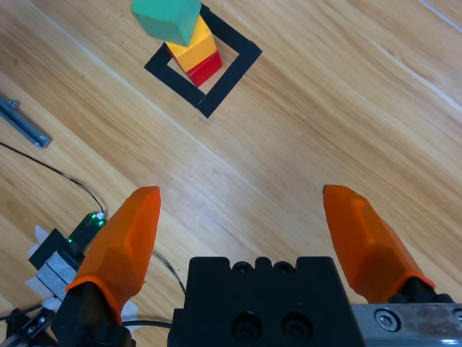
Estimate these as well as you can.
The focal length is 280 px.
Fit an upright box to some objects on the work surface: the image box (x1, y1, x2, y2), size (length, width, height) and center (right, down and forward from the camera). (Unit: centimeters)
- black electronic device: [29, 213, 106, 271], [11.6, 5.4, 1.8], [-20.1, 9.1, 34.3] cm

